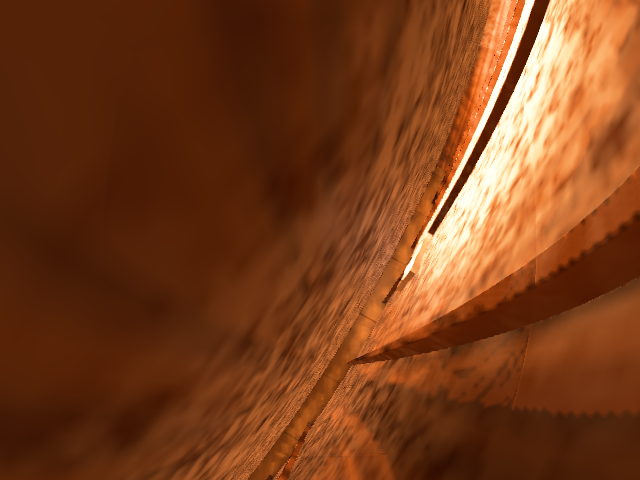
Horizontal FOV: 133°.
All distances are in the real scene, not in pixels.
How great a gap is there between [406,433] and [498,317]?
16.5cm

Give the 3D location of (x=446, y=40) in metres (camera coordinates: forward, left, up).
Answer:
(0.232, -0.144, 0.227)

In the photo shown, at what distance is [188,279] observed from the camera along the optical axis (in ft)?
0.228

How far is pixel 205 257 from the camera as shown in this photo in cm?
7.3

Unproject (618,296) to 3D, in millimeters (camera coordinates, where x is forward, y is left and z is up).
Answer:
(62, -120, -23)

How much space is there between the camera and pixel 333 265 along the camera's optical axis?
0.772ft

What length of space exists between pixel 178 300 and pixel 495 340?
0.197m

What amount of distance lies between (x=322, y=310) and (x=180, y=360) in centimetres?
23.1

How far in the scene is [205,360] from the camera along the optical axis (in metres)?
0.100

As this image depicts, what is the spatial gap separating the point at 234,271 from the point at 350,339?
6.133 ft

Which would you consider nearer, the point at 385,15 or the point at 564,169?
the point at 385,15

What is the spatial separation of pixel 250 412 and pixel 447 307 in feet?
0.909

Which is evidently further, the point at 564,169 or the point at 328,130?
the point at 564,169

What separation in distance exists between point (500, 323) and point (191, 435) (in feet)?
0.617

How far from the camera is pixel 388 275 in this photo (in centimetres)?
201.0

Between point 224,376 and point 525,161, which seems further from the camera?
point 525,161

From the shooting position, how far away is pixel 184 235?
61 mm

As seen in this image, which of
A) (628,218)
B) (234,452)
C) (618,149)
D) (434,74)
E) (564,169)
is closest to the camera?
(628,218)

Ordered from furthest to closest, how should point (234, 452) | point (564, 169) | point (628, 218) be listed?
1. point (234, 452)
2. point (564, 169)
3. point (628, 218)

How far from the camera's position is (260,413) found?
29.3 centimetres

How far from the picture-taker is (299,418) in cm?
158.2

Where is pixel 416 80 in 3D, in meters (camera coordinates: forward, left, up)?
(0.192, -0.080, 0.132)

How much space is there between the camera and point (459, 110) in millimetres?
1832
